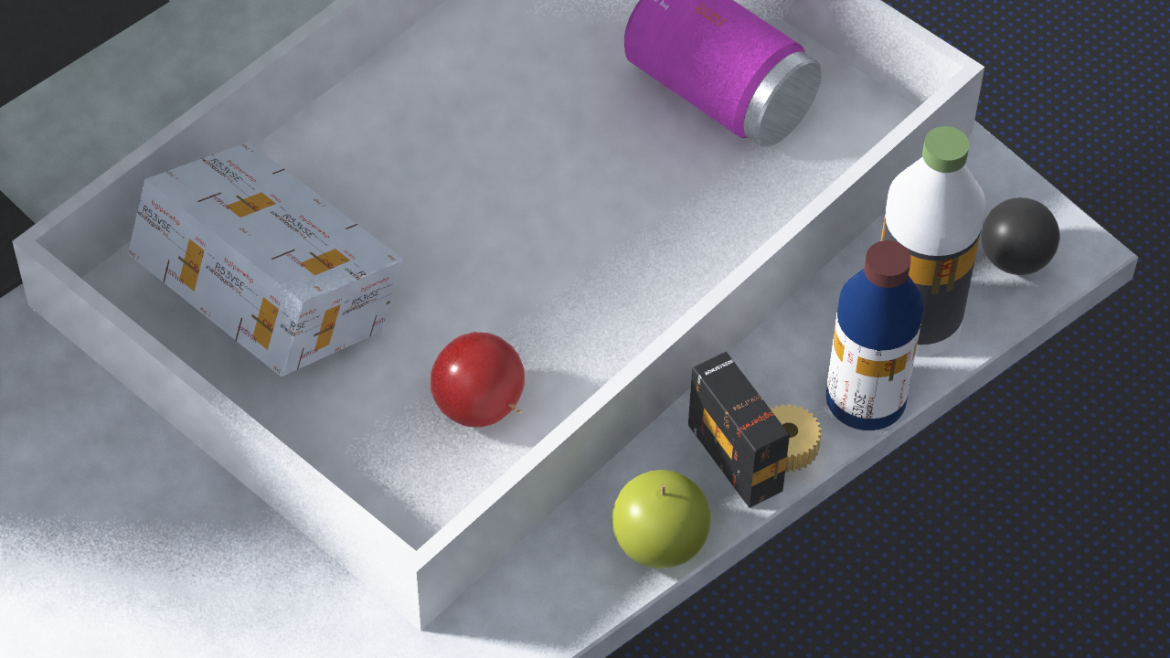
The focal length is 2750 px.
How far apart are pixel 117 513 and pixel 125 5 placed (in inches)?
15.37

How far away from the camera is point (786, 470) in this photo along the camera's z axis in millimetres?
1916

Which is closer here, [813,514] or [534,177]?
[534,177]

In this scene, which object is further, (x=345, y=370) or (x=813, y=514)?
(x=813, y=514)

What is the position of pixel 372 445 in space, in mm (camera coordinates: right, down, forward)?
(-149, 82, 1924)

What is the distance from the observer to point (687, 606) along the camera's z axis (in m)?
2.924

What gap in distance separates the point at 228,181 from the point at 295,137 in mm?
141

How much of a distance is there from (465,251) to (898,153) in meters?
0.325

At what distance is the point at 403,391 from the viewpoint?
1952 millimetres

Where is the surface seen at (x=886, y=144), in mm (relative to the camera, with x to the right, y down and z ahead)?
(219, -134, 1999)

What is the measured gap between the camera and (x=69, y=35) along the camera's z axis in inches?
78.90

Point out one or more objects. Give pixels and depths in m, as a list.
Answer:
- bottle (875, 340): 1.854 m

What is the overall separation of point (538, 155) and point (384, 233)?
0.137 meters

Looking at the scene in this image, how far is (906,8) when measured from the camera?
3.445 metres

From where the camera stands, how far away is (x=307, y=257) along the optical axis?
75.39 inches

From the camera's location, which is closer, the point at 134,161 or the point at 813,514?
the point at 134,161

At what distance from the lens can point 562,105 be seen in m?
2.114

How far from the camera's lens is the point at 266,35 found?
215.9 cm
